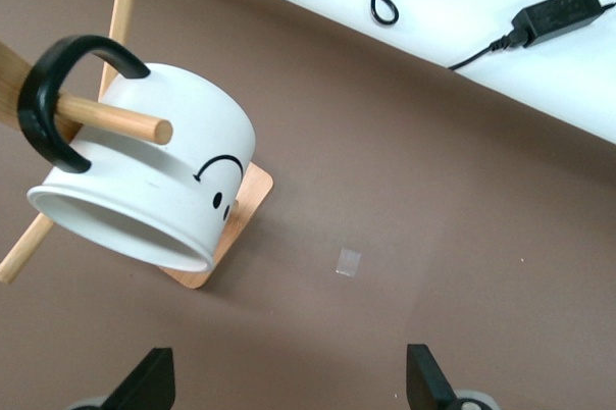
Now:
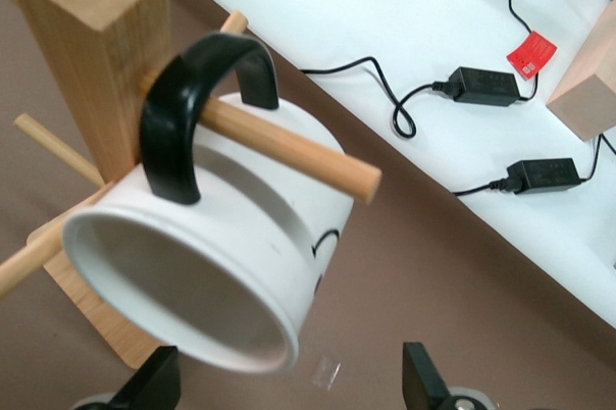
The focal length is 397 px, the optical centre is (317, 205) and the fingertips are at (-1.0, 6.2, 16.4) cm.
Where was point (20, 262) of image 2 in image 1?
[32, 232]
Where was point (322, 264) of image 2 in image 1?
[215, 184]
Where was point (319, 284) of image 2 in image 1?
[218, 199]
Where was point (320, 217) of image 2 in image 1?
[198, 150]
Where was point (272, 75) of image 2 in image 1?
[127, 53]
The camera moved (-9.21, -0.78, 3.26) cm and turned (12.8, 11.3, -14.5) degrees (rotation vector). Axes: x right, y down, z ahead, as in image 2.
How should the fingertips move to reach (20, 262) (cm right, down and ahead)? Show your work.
Same point in image 1: (32, 232)
Lens distortion: small
Without the rotation = (32, 232) rotated by (-12.8, -11.3, 14.5) degrees = (-126, 236)
Shift in x = -126 - 20 = -146 px
Pixels from centre = -126 - 317 = -443 px
Depth = (focal length * move right - pixels from centre * move ahead) / shift = (397 * (-9.21) - (-443) * 3.26) / (-146) = (-3656.37 - (-1444.18)) / (-146) = -2212.19 / (-146) = 15.2 cm
Right of the camera = (x - centre x) * depth / focal length = (20 - 317) * 15.2 / 397 = -11.4 cm
Down from the camera = (y - centre y) * depth / focal length = (262 - 205) * 15.2 / 397 = 2.2 cm
From the fingertips = (right, down, depth) - fingertips = (-11.4, 2.2, 15.2) - (-1.0, 6.2, 16.4) = (-10.4, -4.0, -1.2) cm
Between the fingers? no
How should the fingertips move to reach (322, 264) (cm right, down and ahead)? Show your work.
Same point in image 1: (215, 184)
Lens distortion: small
Without the rotation = (215, 184) rotated by (-12.8, -11.3, 14.5) degrees = (123, 237)
Shift in x = 123 - 322 = -199 px
Pixels from centre = 123 - 317 = -194 px
Depth = (focal length * move right - pixels from centre * move ahead) / shift = (397 * (-9.21) - (-194) * 3.26) / (-199) = (-3656.37 - (-632.44)) / (-199) = -3023.93 / (-199) = 15.2 cm
Right of the camera = (x - centre x) * depth / focal length = (322 - 317) * 15.2 / 397 = 0.2 cm
Down from the camera = (y - centre y) * depth / focal length = (264 - 205) * 15.2 / 397 = 2.3 cm
From the fingertips = (right, down, depth) - fingertips = (0.2, 2.3, 15.2) - (-1.0, 6.2, 16.4) = (1.2, -3.9, -1.2) cm
Between the fingers? no
